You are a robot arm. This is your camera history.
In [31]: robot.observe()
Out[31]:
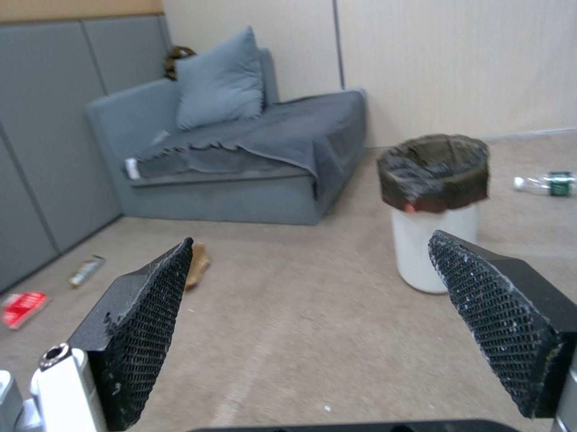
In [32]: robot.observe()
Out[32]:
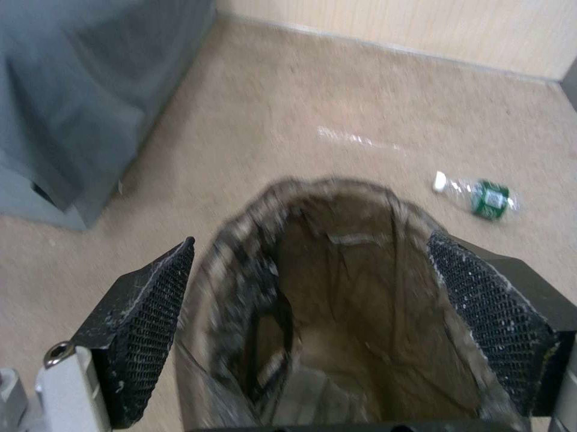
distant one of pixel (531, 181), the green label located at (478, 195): Pixel (531, 181)
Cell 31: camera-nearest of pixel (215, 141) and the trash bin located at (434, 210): The trash bin located at (434, 210)
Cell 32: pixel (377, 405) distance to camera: 0.41 metres
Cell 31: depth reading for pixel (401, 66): 1.55 metres
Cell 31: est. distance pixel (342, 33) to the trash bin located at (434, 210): 1.20 metres
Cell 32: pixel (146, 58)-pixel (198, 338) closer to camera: Pixel (198, 338)
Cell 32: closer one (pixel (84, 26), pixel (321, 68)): Pixel (84, 26)
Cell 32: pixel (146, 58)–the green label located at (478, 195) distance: 0.71 metres
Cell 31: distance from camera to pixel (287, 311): 0.87 metres
